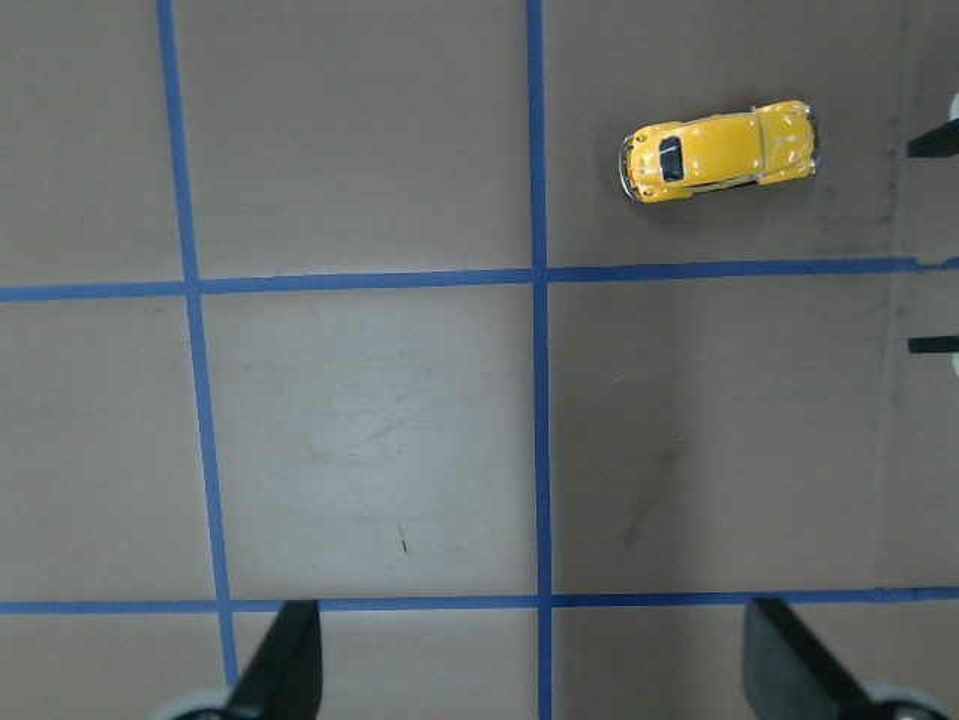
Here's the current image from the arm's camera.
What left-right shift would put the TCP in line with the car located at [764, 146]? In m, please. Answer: 0.155 metres to the right
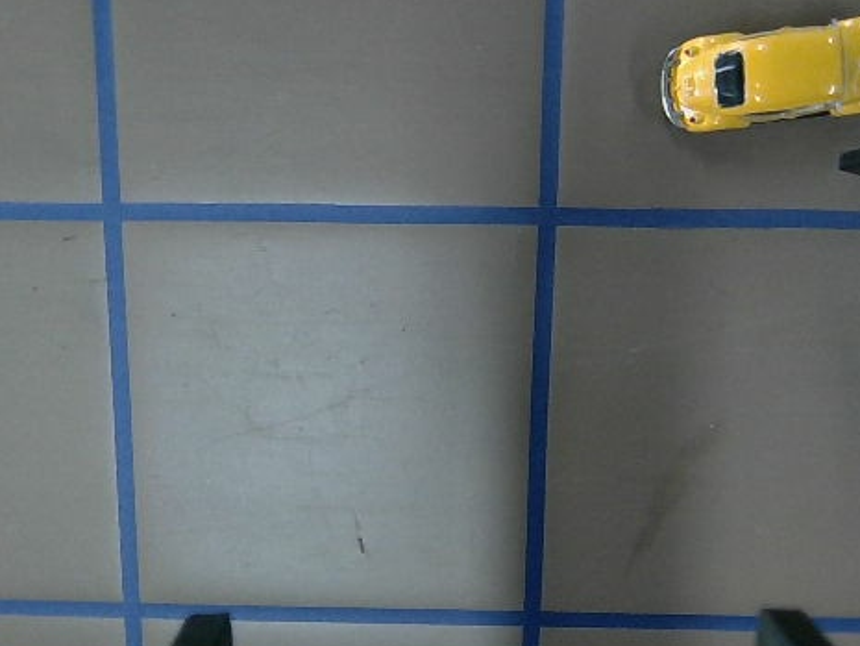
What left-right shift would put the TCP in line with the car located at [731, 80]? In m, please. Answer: 0.127 metres to the right
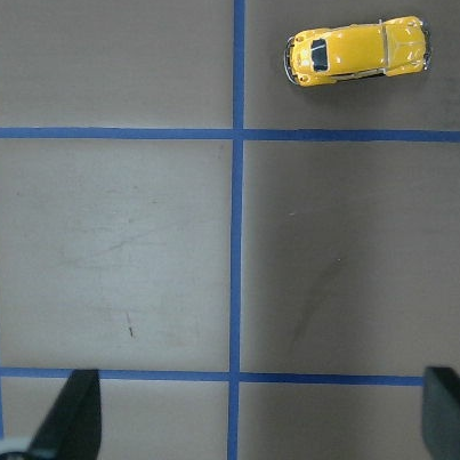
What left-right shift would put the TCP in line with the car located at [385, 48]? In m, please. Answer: 0.117 metres to the right
